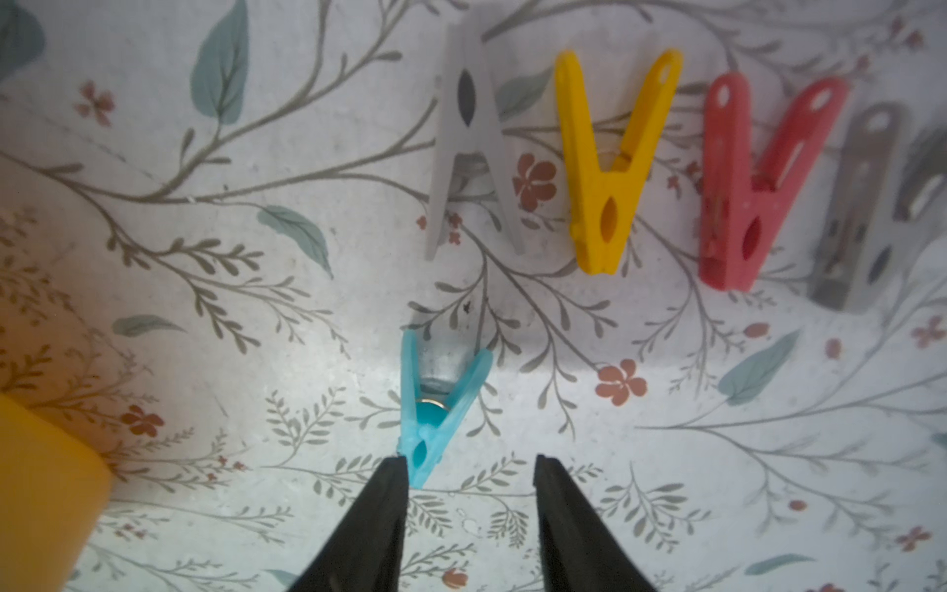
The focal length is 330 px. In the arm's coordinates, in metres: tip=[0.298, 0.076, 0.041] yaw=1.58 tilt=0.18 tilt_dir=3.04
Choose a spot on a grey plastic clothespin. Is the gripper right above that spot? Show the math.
Grey plastic clothespin: at (468, 132)
Where the gripper would land: (470, 408)
Gap right in the picture ≈ 0.000 m
Gap up in the picture ≈ 0.088 m
Picture right, in the arm's axes = (cos(yaw), sin(yaw)) = (cos(1.58), sin(1.58)) = (-0.009, 1.000)
Picture up, in the arm's axes = (-sin(yaw), cos(yaw)) = (-1.000, -0.009)
Move = gap right · picture right + gap up · picture up = 0.000 · (-0.009, 1.000) + 0.088 · (-1.000, -0.009) = (-0.088, -0.001) m
Target = tip + move = (0.298, 0.076) + (-0.088, -0.001) = (0.210, 0.075) m
Distance to move = √((-0.088)² + (-0.001)²) = 0.088 m
Lined up (within 0.02 m)? 0.088 ≥ 0.02, so no
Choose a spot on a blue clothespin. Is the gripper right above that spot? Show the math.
Blue clothespin: at (432, 420)
Where the gripper would land: (470, 408)
Gap right in the picture ≈ -0.013 m
Gap up in the picture ≈ 0.005 m, after correcting for the viewing angle (in raw pixels, the point is below the landing spot)
Picture right, in the arm's axes = (cos(yaw), sin(yaw)) = (cos(1.58), sin(1.58)) = (-0.009, 1.000)
Picture up, in the arm's axes = (-sin(yaw), cos(yaw)) = (-1.000, -0.009)
Move = gap right · picture right + gap up · picture up = -0.013 · (-0.009, 1.000) + 0.005 · (-1.000, -0.009) = (-0.005, -0.013) m
Target = tip + move = (0.298, 0.076) + (-0.005, -0.013) = (0.293, 0.063) m
Distance to move = √((-0.005)² + (-0.013)²) = 0.014 m
Lined up (within 0.02 m)? 0.014 < 0.02, so yes
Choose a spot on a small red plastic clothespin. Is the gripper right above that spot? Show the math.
Small red plastic clothespin: at (751, 194)
Where the gripper would land: (470, 408)
Gap right in the picture ≈ 0.078 m
Gap up in the picture ≈ 0.073 m
Picture right, in the arm's axes = (cos(yaw), sin(yaw)) = (cos(1.58), sin(1.58)) = (-0.009, 1.000)
Picture up, in the arm's axes = (-sin(yaw), cos(yaw)) = (-1.000, -0.009)
Move = gap right · picture right + gap up · picture up = 0.078 · (-0.009, 1.000) + 0.073 · (-1.000, -0.009) = (-0.074, 0.077) m
Target = tip + move = (0.298, 0.076) + (-0.074, 0.077) = (0.224, 0.153) m
Distance to move = √((-0.074)² + 0.077²) = 0.107 m
Lined up (within 0.02 m)? 0.107 ≥ 0.02, so no
